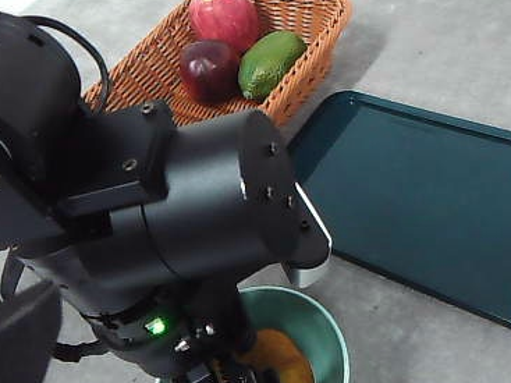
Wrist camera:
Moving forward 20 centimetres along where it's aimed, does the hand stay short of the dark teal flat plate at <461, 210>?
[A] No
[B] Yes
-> B
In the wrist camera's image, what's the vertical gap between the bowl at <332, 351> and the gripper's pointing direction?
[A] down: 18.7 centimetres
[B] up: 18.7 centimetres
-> A
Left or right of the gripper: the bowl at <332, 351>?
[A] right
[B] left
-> A
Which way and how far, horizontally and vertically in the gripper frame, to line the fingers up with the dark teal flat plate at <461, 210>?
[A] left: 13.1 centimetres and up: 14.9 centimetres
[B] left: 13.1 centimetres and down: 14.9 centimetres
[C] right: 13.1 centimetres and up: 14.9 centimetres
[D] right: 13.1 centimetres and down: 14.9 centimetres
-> D
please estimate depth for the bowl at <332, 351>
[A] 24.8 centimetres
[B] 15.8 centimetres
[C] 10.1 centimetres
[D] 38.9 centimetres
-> D
